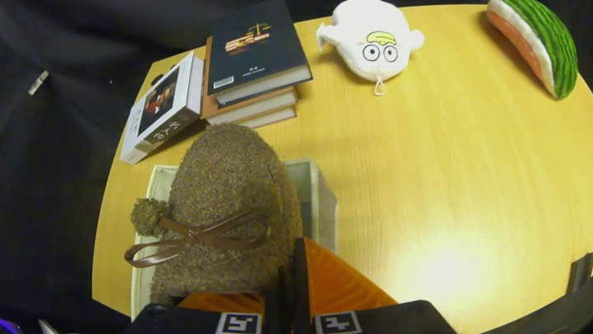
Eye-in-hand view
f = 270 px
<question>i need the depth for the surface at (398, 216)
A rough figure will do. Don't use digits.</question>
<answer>Three hundred sixty-three millimetres.</answer>
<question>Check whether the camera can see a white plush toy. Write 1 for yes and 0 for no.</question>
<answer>1</answer>
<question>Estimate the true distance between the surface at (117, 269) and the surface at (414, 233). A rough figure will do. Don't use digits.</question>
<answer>Five hundred forty-six millimetres.</answer>
